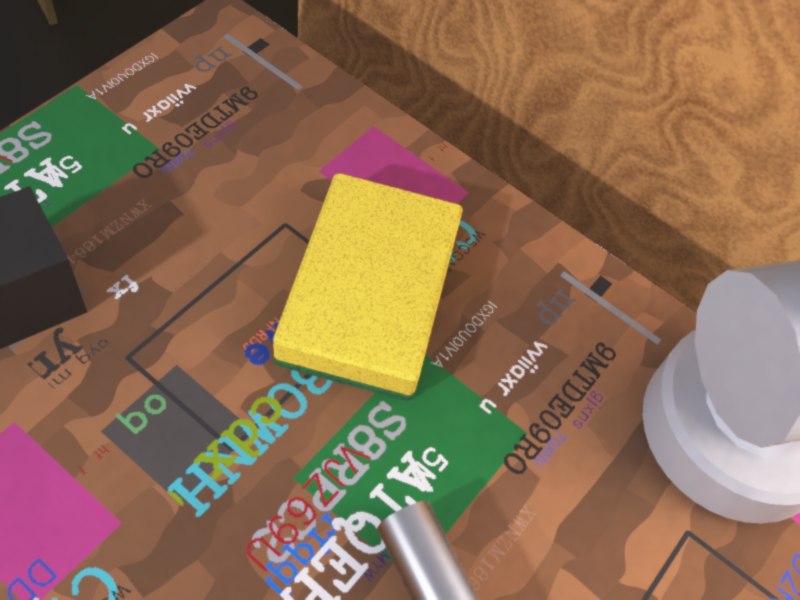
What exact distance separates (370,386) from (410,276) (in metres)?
0.060

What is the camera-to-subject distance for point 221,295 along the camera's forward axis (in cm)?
47.3

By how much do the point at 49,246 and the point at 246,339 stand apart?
10.5 centimetres

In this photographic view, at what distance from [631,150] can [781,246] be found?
10.9 cm

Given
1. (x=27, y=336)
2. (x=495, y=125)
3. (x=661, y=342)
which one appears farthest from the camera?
(x=495, y=125)

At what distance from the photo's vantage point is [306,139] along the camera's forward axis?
53.6 cm

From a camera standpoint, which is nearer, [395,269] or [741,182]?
[395,269]

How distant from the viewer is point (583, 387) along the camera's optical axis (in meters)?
0.468

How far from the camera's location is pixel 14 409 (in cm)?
42.7

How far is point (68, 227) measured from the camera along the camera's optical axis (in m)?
0.484

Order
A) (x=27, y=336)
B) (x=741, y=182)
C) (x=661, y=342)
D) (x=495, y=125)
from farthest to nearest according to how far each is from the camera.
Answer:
(x=495, y=125) → (x=741, y=182) → (x=661, y=342) → (x=27, y=336)

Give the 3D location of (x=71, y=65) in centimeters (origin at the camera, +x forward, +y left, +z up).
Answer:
(169.5, 62.2, 44.4)

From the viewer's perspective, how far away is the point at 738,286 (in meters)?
0.372

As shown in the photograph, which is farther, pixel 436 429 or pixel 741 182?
pixel 741 182

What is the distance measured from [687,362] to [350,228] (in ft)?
0.605

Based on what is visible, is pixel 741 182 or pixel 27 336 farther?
pixel 741 182

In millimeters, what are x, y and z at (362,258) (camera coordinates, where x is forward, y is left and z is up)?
(464, 19, 22)

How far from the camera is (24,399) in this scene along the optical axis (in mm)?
430

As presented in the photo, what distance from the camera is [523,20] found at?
0.563 metres

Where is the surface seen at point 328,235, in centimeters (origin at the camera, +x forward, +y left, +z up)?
(46.9, 3.7, 3.4)

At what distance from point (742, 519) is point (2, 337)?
369 mm

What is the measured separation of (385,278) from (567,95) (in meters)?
0.206

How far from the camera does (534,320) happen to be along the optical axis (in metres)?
0.487
